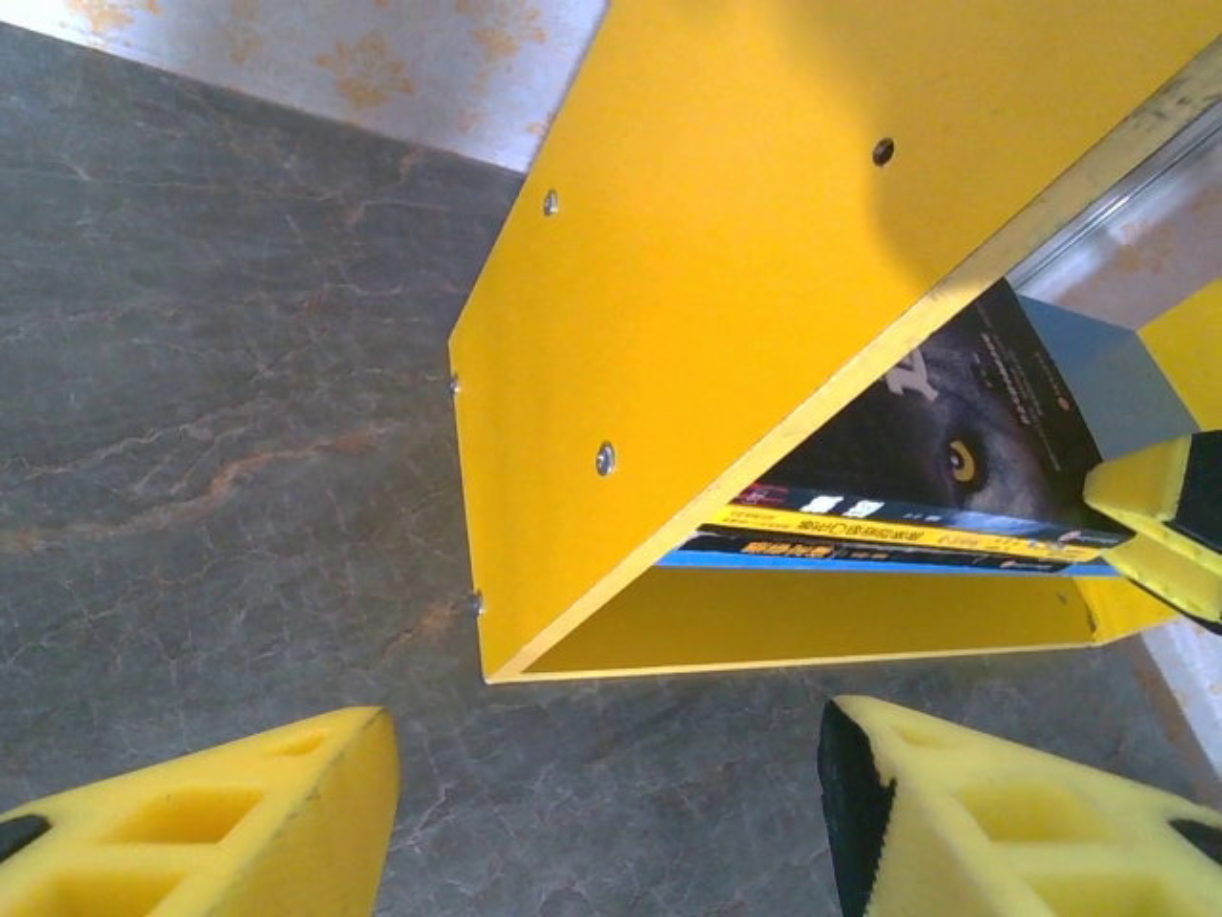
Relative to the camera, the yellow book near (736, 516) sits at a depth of 23.1 cm.
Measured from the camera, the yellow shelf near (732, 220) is 20.8 cm away.
